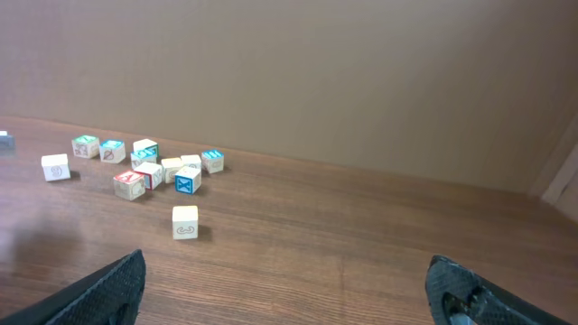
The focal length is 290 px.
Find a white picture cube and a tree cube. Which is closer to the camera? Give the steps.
White picture cube: pixel (185, 213), depth ≈ 36.7 cm
Tree cube: pixel (129, 181), depth ≈ 42.0 cm
Comparison: 36.7 < 42.0
Answer: white picture cube
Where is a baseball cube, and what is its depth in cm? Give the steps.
Position in the image: (149, 170)
Opposite edges: (143, 163), (158, 183)
Size in pixels = √((158 − 143)² + (183 − 163)²) = 25 px
Real size ≈ 4.1 cm
Depth = focal length × real size ÷ size in pixels = 290 × 4.1 ÷ 25 = 47.6 cm
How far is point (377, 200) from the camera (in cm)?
52.6
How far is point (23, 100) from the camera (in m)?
0.631
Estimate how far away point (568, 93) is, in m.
0.552
